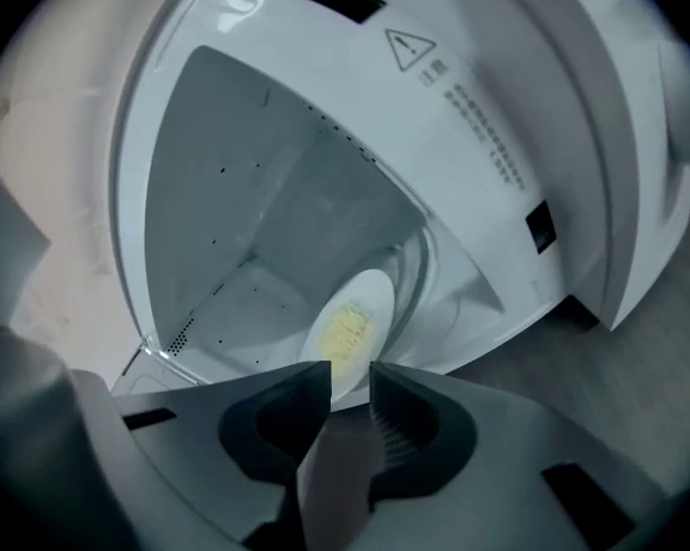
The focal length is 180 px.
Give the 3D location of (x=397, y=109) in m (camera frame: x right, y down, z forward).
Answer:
(0.015, -0.049, 0.042)

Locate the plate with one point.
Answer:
[353, 326]

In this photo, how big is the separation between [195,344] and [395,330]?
0.261m

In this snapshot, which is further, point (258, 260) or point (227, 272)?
point (258, 260)

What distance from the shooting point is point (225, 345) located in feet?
0.785

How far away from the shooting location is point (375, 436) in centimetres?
14.2

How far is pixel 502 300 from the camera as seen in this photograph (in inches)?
3.02

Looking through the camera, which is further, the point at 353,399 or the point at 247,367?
the point at 247,367

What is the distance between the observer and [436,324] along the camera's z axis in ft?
0.400

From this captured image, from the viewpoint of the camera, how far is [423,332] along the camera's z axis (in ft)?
0.420

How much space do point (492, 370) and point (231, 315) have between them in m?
0.348

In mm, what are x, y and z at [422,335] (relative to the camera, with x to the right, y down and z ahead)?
(58, 46, 127)

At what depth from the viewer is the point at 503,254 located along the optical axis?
0.062 m

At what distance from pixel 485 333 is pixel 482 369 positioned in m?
0.040

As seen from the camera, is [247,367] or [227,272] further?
[227,272]

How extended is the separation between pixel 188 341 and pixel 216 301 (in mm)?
85

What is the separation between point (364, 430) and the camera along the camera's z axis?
0.155 meters

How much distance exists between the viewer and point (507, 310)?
8.2cm
